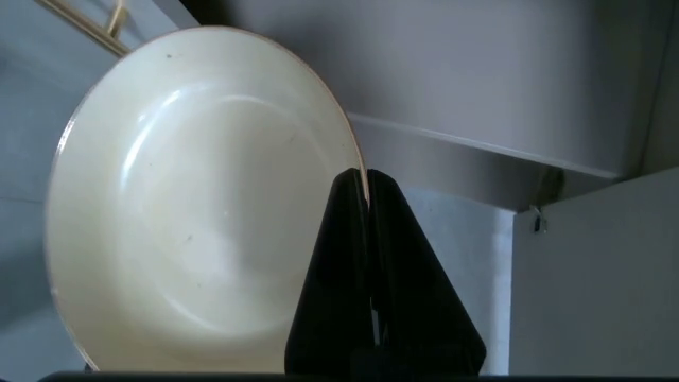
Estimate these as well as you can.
Question: From this vantage point, how far off is the spot at (442, 205)?
Answer: about 78.5 cm

Question: Tell me the distance from the camera to the spot at (633, 243).
Answer: about 32.1 cm

Question: Where along the depth axis is the spot at (537, 331), counting from the camera?
Answer: about 49.9 cm

Question: Find the distance between the spot at (395, 85) and the camera.
Answer: about 39.6 cm

Question: If you stretched a string from the spot at (442, 205) straight to the spot at (383, 107), how long would it be?
Answer: about 44.8 cm

Question: Say the depth of the spot at (647, 22).
Answer: about 34.9 cm

